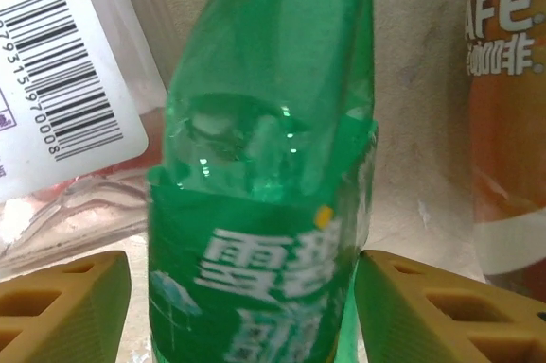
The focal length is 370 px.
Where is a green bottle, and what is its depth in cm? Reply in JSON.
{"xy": [262, 193], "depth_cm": 5.8}
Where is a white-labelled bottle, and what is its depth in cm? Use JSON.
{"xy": [26, 51], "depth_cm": 6.3}
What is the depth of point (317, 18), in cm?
6.1
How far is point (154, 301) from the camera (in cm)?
7.0
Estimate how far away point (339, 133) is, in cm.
6.3
